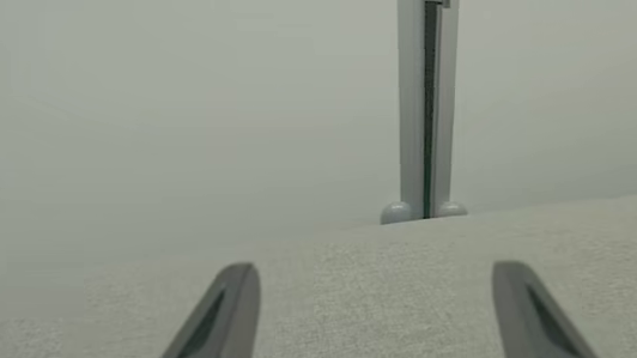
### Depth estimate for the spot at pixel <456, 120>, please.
0.686 meters

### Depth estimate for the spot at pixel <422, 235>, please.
0.379 meters

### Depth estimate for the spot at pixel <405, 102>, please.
0.686 meters

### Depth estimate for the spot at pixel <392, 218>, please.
0.730 meters

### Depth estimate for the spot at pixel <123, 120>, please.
0.657 meters

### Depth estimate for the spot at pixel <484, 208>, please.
0.731 meters

